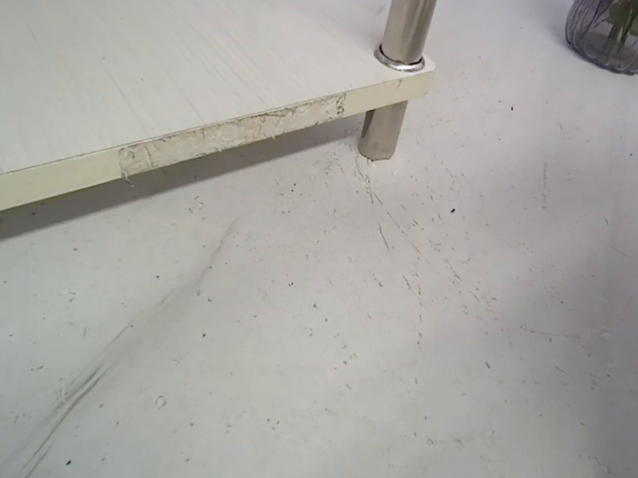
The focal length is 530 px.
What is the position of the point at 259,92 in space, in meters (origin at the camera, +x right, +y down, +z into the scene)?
(-0.028, -0.069, 0.269)

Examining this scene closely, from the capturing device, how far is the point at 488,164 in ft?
1.219

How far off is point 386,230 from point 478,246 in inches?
2.22

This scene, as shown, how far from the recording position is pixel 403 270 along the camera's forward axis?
0.950 ft

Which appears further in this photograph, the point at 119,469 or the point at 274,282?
the point at 274,282

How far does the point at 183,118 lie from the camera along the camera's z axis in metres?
0.244

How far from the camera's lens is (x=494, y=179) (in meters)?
0.360

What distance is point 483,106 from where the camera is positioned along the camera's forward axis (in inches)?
16.88

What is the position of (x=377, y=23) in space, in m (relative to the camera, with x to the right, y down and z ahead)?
(0.041, -0.136, 0.351)

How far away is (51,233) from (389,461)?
0.191m

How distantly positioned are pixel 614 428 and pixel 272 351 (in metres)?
0.163

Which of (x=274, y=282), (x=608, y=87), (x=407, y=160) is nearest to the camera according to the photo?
(x=274, y=282)

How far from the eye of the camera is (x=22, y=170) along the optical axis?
20.9cm

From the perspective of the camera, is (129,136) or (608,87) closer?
(129,136)

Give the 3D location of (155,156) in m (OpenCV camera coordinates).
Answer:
(-0.069, -0.034, 0.238)

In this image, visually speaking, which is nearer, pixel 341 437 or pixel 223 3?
pixel 341 437

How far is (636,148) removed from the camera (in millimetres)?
420

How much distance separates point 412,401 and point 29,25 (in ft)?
0.833

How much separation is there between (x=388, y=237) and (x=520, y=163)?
142 millimetres

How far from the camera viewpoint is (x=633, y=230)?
0.343m

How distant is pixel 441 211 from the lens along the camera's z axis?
1.081 feet

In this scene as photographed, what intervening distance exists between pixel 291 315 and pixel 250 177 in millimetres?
99

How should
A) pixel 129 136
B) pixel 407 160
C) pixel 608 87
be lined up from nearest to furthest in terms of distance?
pixel 129 136, pixel 407 160, pixel 608 87
